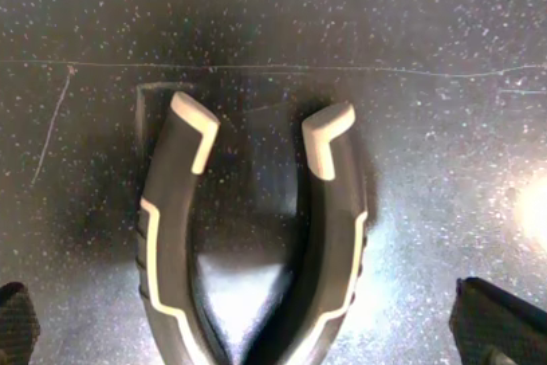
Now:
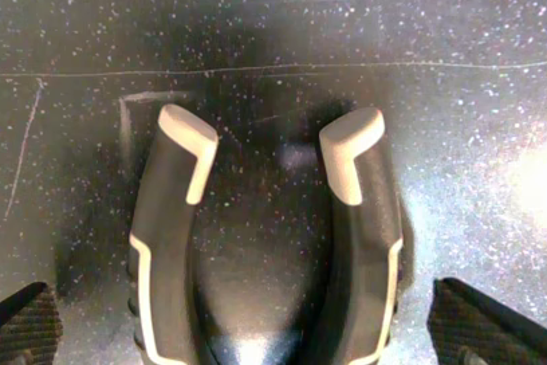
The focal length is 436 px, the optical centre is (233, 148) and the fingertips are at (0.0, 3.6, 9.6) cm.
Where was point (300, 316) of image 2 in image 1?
[281, 280]
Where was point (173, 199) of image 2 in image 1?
[181, 169]
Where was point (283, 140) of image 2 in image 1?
[272, 128]
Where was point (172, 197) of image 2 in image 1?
[179, 168]
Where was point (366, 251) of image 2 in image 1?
[337, 220]
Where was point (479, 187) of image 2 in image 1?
[433, 175]
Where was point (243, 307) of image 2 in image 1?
[231, 270]
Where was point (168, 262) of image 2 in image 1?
[173, 222]
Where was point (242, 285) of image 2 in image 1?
[232, 251]
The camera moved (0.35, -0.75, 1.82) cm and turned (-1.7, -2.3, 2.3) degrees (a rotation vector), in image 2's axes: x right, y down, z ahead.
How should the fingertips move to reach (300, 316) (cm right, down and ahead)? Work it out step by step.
Match in image 1: (281, 280)
Lens distortion: small
Without the rotation = (281, 280) rotated by (1.7, 2.3, -2.3) degrees = (303, 264)
Shift in y = 264 − 316 = -52 px
Pixels from centre = 264 − 148 = 116 px
Depth = (focal length × move down − pixels from centre × move ahead) ÷ shift = (436 × (-0.75) − 116 × 1.82) ÷ (-52) = (-327 − 211.12) ÷ (-52) = -538.12 ÷ (-52) = 10.3 cm
Right of the camera = (x − centre x) × depth ÷ focal length = (300 − 233) × 10.3 ÷ 436 = 1.6 cm
Down from the camera = (y − centre y) × depth ÷ focal length = (316 − 148) × 10.3 ÷ 436 = 4.0 cm
From the fingertips = (right, down, depth) − fingertips = (1.6, 4.0, 10.3) − (0.0, 3.6, 9.6) = (1.6, 0.4, 0.7) cm
Would closing now pinch that exact spot? maybe
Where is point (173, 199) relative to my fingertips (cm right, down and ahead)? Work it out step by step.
Match in image 1: (181, 169)
Lens distortion: small
Without the rotation = (181, 169) rotated by (1.7, 2.3, -2.3) degrees = (199, 158)
Shift in y = 158 − 199 = -41 px
Pixels from centre = 158 − 148 = 10 px
Depth = (focal length × move down − pixels from centre × move ahead) ÷ shift = (436 × (-0.75) − 10 × 1.82) ÷ (-41) = (-327 − 18.2) ÷ (-41) = -345.2 ÷ (-41) = 8.4 cm
Right of the camera = (x − centre x) × depth ÷ focal length = (173 − 233) × 8.4 ÷ 436 = -1.2 cm
Down from the camera = (y − centre y) × depth ÷ focal length = (199 − 148) × 8.4 ÷ 436 = 1.0 cm
From the fingertips = (right, down, depth) − fingertips = (-1.2, 1.0, 8.4) − (0.0, 3.6, 9.6) = (-1.2, -2.6, -1.2) cm
Would closing now pinch that exact spot? no
